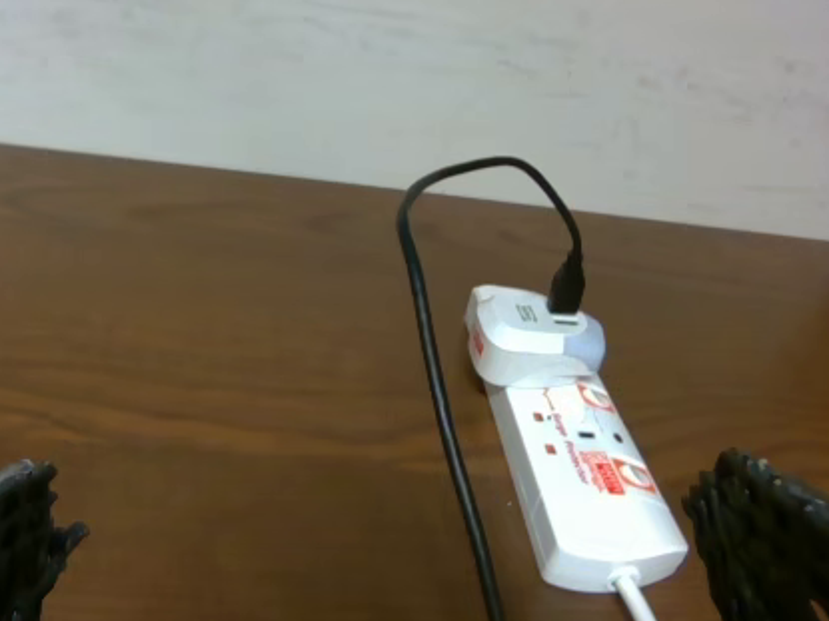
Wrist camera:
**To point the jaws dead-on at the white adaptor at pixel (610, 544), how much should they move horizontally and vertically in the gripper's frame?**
0.103 m right / 0.140 m down

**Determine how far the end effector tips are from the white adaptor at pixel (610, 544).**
~0.216 m

